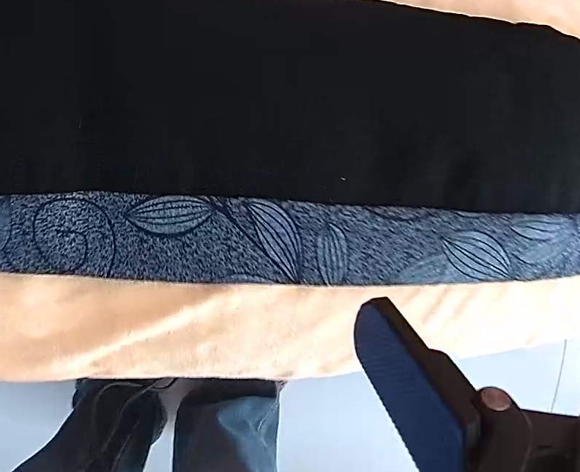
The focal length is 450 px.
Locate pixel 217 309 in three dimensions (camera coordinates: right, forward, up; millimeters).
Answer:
(-40, 256, -43)

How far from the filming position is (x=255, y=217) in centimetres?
22.7

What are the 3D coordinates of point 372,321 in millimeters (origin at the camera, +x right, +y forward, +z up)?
(22, 115, -22)

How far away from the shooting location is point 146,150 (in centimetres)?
21.8

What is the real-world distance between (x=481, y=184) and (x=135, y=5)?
0.208 metres

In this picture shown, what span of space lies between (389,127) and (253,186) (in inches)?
3.02

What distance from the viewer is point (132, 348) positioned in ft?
0.894

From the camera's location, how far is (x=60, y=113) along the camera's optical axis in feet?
0.695

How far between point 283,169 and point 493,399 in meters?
0.162

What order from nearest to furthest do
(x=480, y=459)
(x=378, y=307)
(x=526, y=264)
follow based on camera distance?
(x=480, y=459), (x=378, y=307), (x=526, y=264)

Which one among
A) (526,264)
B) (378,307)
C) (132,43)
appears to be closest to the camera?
(378,307)

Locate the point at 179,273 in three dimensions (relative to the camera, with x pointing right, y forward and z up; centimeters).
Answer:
(-5.8, 23.7, -2.0)

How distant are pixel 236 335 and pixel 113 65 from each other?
0.561 feet

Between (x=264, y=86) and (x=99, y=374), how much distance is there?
23.4 cm

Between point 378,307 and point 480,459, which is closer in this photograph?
point 480,459

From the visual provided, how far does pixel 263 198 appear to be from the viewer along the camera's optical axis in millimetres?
224

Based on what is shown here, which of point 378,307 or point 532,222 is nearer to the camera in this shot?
point 378,307

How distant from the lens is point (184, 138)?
0.710 ft

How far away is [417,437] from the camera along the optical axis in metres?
0.089

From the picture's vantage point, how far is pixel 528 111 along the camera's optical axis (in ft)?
0.767

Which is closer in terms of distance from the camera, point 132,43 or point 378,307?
point 378,307

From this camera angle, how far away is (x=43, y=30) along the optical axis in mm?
203

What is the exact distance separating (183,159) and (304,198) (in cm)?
6.4
